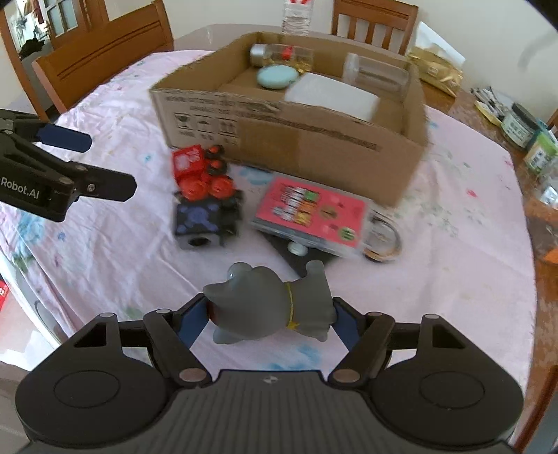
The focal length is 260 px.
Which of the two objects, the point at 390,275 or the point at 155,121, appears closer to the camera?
the point at 390,275

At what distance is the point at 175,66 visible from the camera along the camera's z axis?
386 millimetres

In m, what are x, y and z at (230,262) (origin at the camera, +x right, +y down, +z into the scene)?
(-0.031, 0.017, 0.195)

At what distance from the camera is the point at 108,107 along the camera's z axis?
319mm

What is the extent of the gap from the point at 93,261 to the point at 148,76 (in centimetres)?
37.2

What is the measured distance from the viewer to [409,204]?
224 mm

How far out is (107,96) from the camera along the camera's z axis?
1.118ft

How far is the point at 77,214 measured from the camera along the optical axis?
0.216 metres

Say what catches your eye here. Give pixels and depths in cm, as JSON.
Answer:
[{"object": "grey toy animal", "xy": [270, 304], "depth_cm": 11.8}, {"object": "matt corrugated cardboard box", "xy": [296, 140], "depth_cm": 19.4}, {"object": "chairs", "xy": [105, 52], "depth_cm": 40.7}, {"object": "blurred red card case", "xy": [310, 213], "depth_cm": 19.2}]

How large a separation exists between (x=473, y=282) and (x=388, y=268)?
9.4cm

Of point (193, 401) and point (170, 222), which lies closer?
point (193, 401)

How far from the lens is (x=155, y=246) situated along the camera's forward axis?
0.658ft

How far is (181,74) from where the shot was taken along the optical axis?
22.6cm

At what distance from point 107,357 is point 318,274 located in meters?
0.105

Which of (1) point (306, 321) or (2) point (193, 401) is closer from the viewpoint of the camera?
(2) point (193, 401)

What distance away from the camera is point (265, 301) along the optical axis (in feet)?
0.384

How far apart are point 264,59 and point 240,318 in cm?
35.6

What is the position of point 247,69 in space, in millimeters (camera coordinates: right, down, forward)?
(-36, -262, 338)
